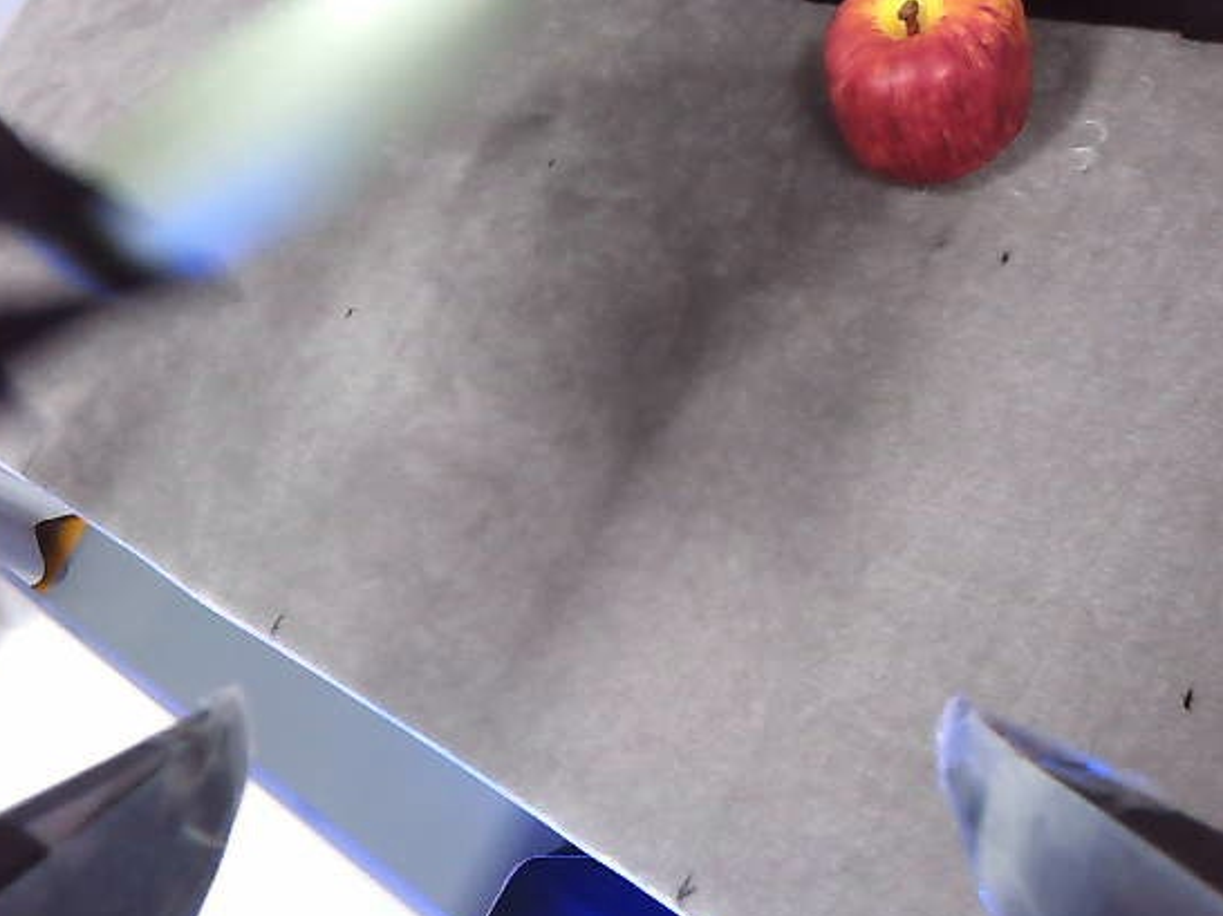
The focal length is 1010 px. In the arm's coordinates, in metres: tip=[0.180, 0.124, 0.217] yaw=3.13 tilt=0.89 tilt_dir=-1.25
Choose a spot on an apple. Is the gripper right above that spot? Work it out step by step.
Apple: at (926, 75)
Going straight down, the gripper lands at: (850, 903)
Error right in the image ≈ 0.060 m
Error up in the image ≈ 0.248 m
Image right, in the arm's axes = (cos(yaw), sin(yaw)) = (cos(3.13), sin(3.13)) = (-1.000, 0.012)
Image up, in the arm's axes = (-sin(yaw), cos(yaw)) = (-0.012, -1.000)
Move = error right × image right + error up × image up = 0.060 × (-1.000, 0.012) + 0.248 × (-0.012, -1.000) = (-0.063, -0.247) m
Target = tip + move = (0.180, 0.124) + (-0.063, -0.247) = (0.117, -0.123) m
Distance to move = √((-0.063)² + (-0.247)²) = 0.255 m
Lined up (within 0.02 m)? 0.255 ≥ 0.02, so no
